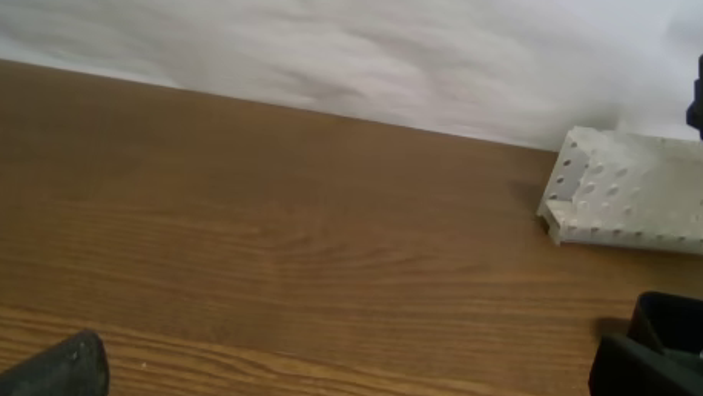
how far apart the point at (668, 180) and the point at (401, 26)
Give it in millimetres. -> 317 millimetres
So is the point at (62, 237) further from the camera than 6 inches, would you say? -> yep
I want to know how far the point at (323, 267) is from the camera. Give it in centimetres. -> 38.5 centimetres
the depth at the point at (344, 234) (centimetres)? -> 42.6 centimetres
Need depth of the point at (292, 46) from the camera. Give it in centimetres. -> 59.4 centimetres
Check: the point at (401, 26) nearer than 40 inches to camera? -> yep
